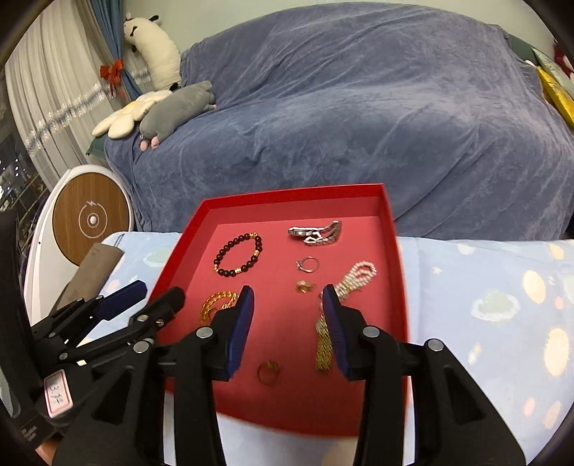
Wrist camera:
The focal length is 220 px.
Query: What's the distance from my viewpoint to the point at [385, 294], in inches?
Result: 8 inches
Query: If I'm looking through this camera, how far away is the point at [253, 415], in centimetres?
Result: 14 centimetres
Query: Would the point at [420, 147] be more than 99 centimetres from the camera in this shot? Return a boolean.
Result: false
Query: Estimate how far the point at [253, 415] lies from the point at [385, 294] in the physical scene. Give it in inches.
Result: 6 inches
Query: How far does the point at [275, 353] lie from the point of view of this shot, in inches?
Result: 7 inches
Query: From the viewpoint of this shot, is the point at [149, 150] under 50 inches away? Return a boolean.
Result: true
